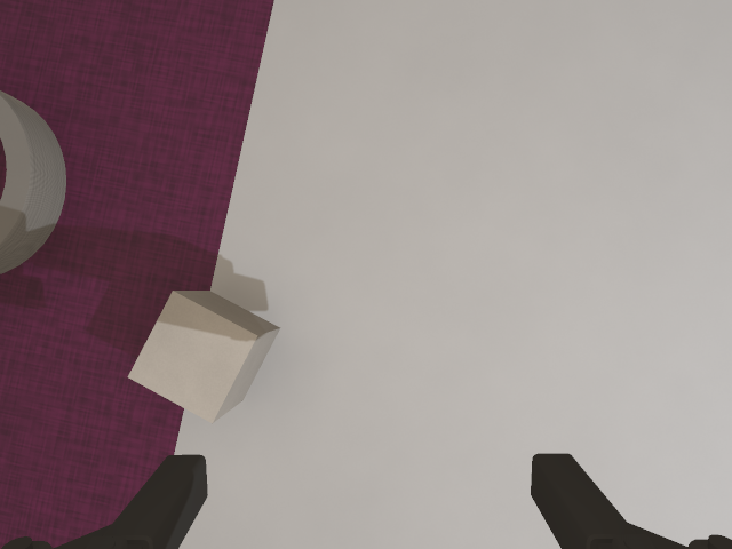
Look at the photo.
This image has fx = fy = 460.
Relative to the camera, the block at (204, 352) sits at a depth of 7.4 inches.
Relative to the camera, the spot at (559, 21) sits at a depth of 9.0 inches.
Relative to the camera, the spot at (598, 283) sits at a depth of 8.8 inches.
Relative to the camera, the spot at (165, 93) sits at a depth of 9.3 inches.
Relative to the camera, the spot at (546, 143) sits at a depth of 8.9 inches.
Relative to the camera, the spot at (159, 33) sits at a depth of 9.3 inches.
